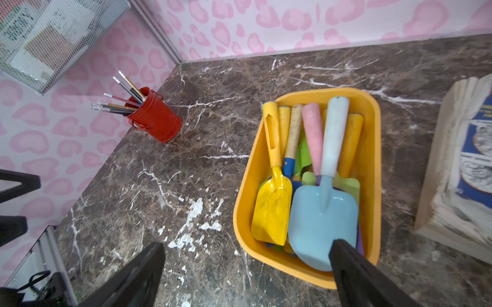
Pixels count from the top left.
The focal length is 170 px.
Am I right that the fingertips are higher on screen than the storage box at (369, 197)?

No.

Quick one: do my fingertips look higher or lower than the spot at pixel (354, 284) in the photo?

In the photo, the fingertips appear higher than the spot at pixel (354, 284).

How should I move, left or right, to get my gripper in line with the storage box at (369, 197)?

In this image, the storage box at (369, 197) sits on the gripper's right.

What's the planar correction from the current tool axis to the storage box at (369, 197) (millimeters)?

Aligning the claw with the storage box at (369, 197) in the gripper's frame takes 143mm to the right and 42mm down.

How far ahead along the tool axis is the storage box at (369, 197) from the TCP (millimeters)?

Along where the gripper points, the separation between its tips and the storage box at (369, 197) is 94mm.

